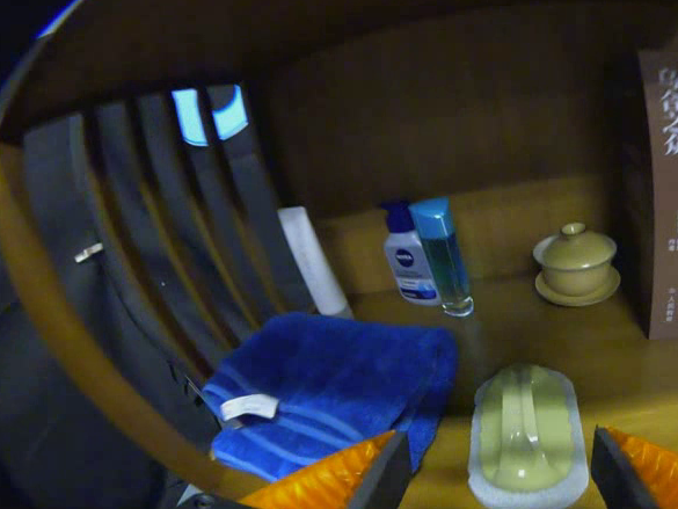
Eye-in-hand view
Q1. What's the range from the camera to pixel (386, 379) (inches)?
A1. 9.8 inches

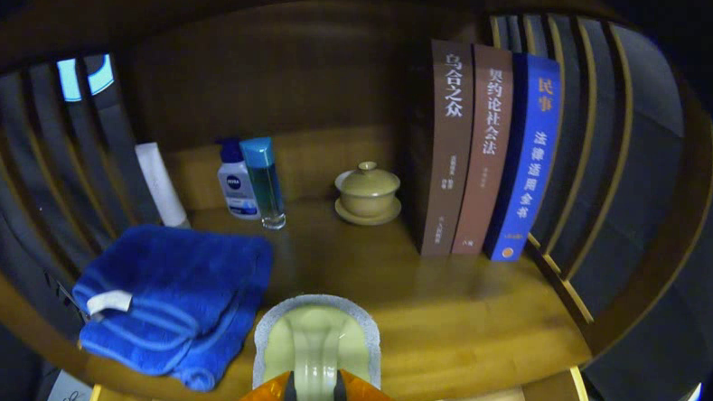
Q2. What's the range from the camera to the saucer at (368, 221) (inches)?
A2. 14.8 inches

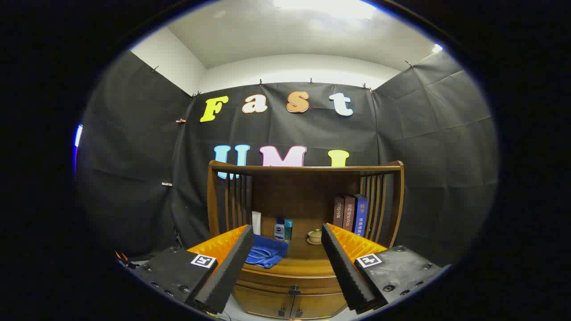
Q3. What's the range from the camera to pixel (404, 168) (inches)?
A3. 31.4 inches

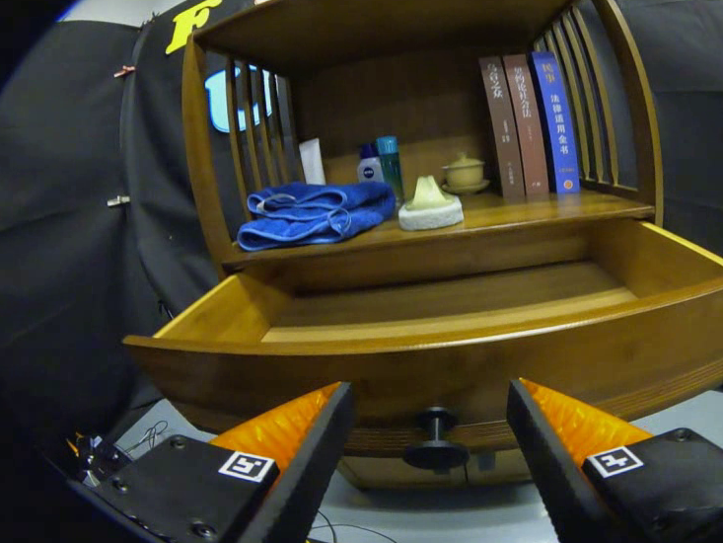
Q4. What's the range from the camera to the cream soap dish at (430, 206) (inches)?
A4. 13.3 inches

